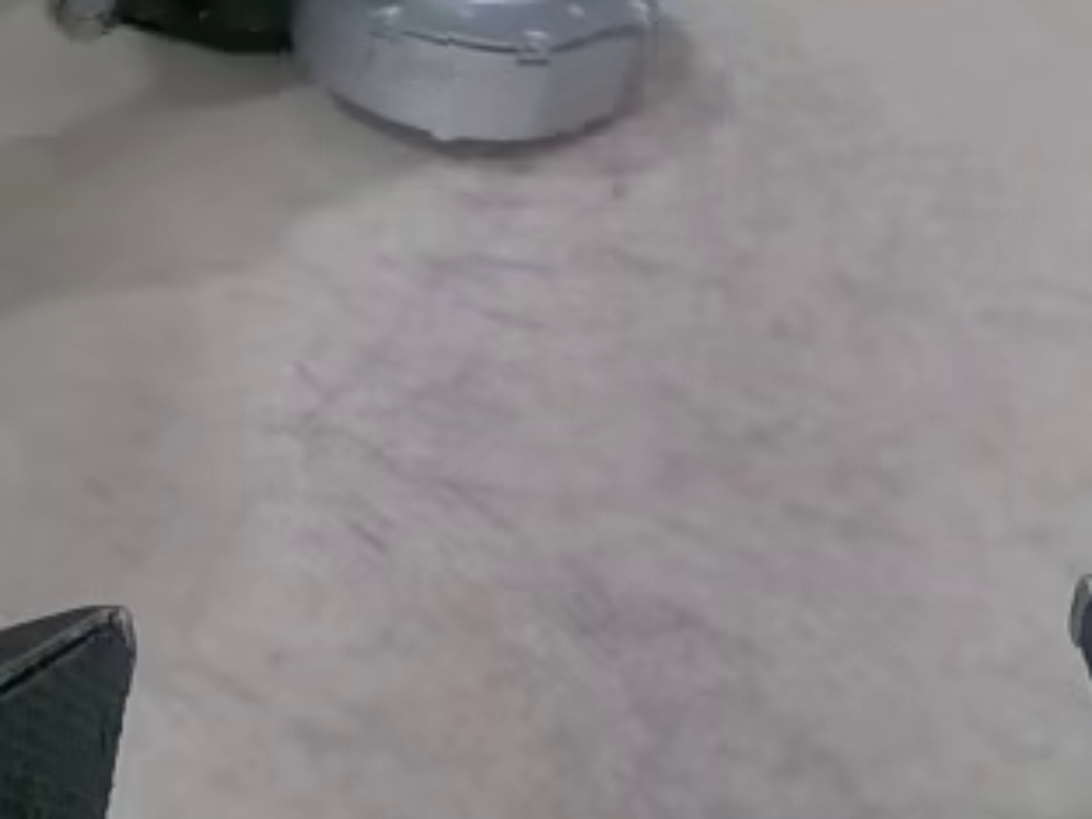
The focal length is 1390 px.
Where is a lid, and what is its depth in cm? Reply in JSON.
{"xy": [474, 5], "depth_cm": 32.1}
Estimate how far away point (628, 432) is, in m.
0.277
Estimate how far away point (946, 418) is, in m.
0.284
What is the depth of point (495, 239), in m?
0.319
